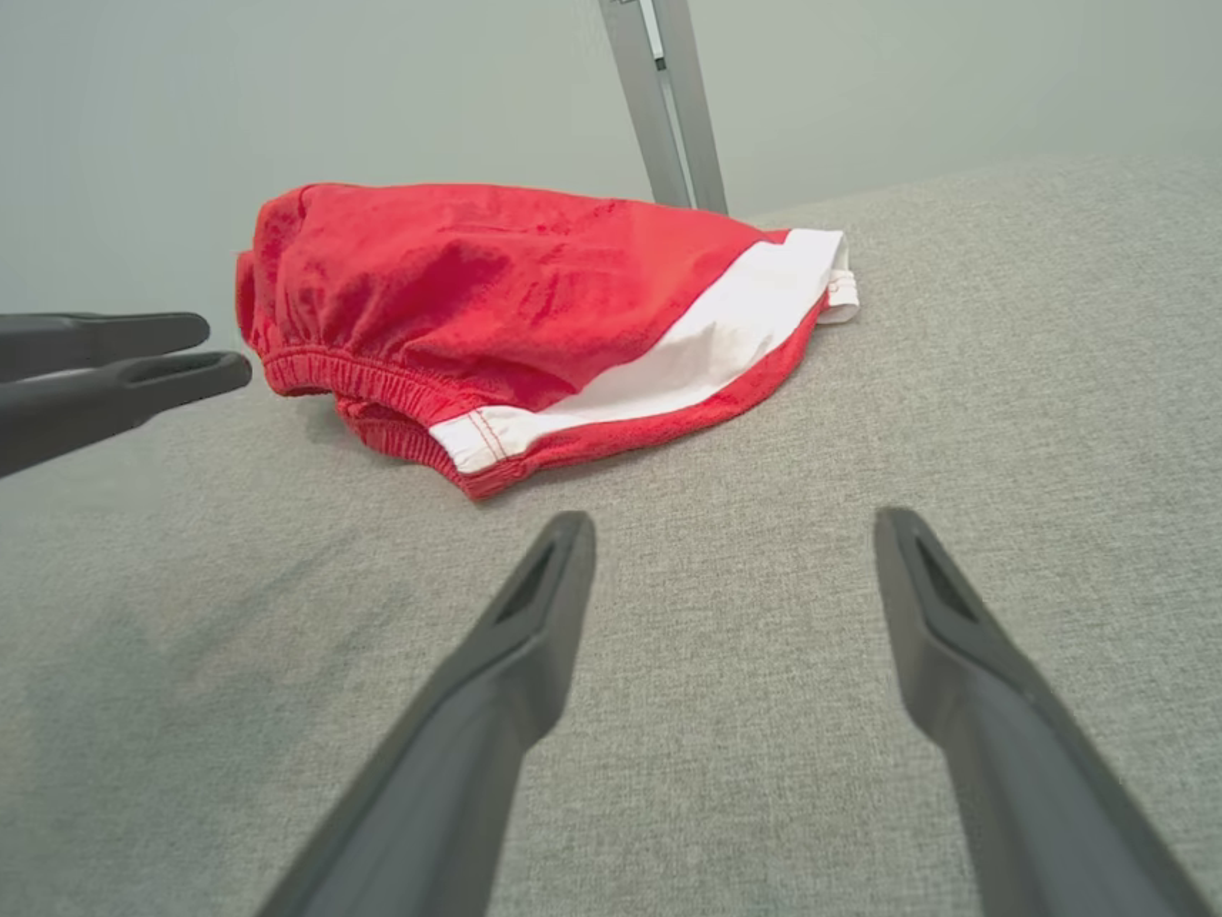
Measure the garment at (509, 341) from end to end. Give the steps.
True span ~ 24.8 cm
Opposite edges: (246, 340), (804, 344)
Apparent span = sqrt((804 - 246)**2 + (344 - 340)**2) = 558 px
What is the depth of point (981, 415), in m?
0.259
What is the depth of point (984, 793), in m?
0.071
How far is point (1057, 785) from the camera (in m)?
0.066
